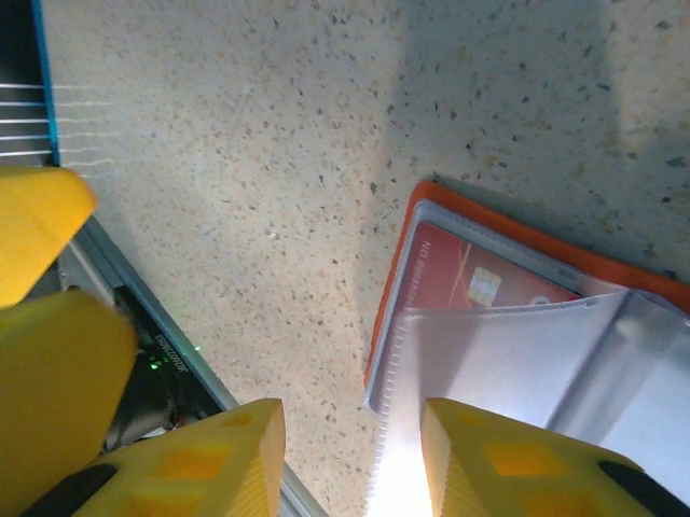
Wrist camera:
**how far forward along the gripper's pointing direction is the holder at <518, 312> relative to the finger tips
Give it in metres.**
0.026 m.

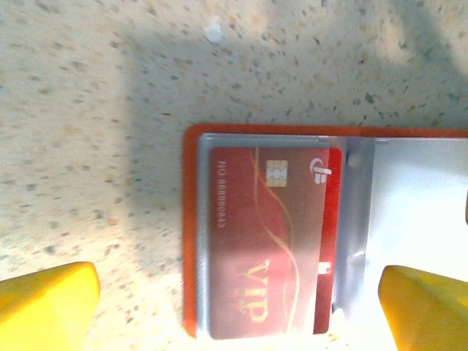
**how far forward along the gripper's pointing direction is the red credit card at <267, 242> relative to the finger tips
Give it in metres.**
0.027 m.

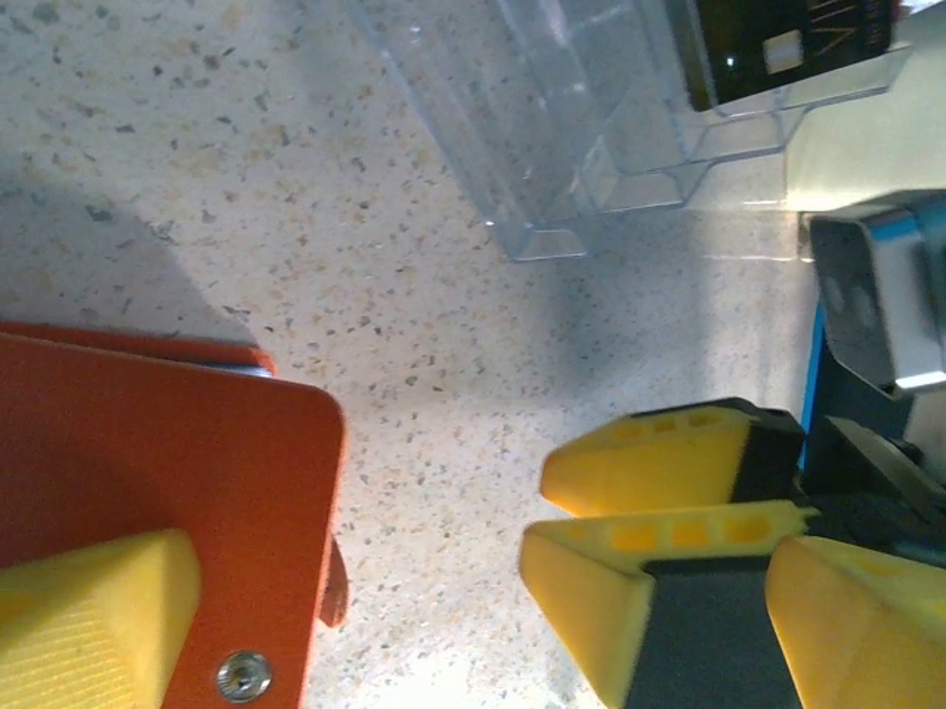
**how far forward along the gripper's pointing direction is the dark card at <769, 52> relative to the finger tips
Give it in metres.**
0.122 m.

